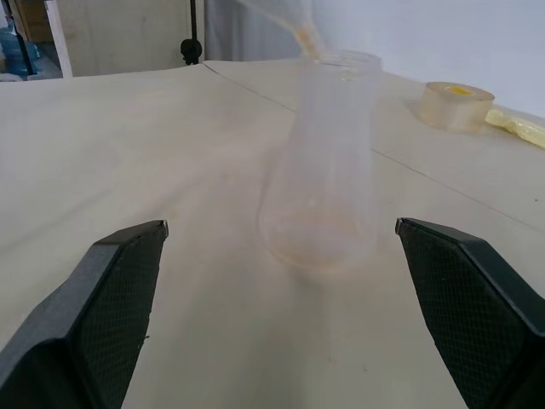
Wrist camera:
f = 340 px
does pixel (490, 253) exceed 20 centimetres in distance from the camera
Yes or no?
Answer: no
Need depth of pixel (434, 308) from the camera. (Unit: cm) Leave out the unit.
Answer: 8.2
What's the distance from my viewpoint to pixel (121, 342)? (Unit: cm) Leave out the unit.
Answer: 6.9
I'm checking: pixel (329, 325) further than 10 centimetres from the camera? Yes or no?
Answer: yes
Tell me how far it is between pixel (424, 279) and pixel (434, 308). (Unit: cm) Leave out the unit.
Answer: 0.8
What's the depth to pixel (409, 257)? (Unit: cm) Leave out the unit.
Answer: 9.7
